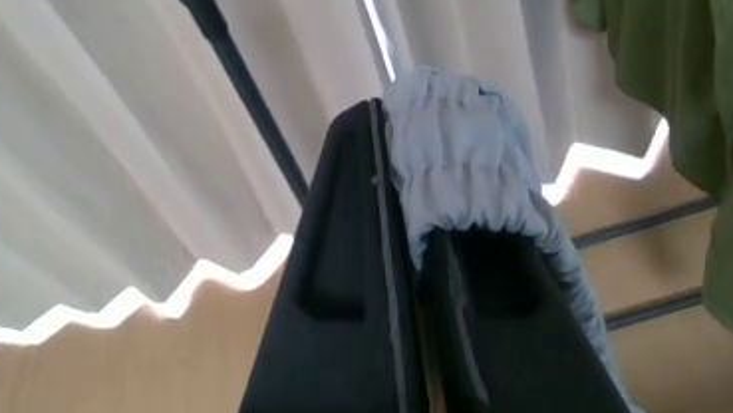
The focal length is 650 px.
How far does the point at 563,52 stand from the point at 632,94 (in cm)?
23.4

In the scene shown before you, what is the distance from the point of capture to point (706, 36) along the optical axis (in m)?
0.68

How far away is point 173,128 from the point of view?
1.04 metres

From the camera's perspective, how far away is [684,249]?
46.70 inches

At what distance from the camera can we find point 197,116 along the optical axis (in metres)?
1.06

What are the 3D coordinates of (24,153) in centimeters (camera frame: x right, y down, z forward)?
(-55.6, -8.5, 102.5)

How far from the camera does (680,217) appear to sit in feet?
4.00

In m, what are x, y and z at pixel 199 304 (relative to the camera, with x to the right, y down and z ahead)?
(-0.362, 0.212, 1.411)

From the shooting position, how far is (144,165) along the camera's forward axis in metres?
1.11

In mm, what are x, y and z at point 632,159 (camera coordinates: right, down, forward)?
(524, -94, 1282)

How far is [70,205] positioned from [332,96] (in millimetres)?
513

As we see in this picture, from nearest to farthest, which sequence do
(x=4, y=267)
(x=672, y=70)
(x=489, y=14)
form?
(x=672, y=70)
(x=489, y=14)
(x=4, y=267)

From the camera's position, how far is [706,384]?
41.44 inches

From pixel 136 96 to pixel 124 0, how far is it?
6.17 inches

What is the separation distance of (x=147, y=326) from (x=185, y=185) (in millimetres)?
438

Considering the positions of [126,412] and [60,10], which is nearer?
[60,10]

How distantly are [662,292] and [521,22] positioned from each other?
1.777ft

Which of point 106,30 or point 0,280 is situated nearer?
point 106,30

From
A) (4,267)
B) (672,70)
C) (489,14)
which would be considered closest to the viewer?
(672,70)

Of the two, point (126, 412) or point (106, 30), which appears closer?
point (106, 30)

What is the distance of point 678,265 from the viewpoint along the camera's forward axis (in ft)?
3.85

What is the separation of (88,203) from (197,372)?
41.3 centimetres

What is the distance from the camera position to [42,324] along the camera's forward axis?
1.43 metres
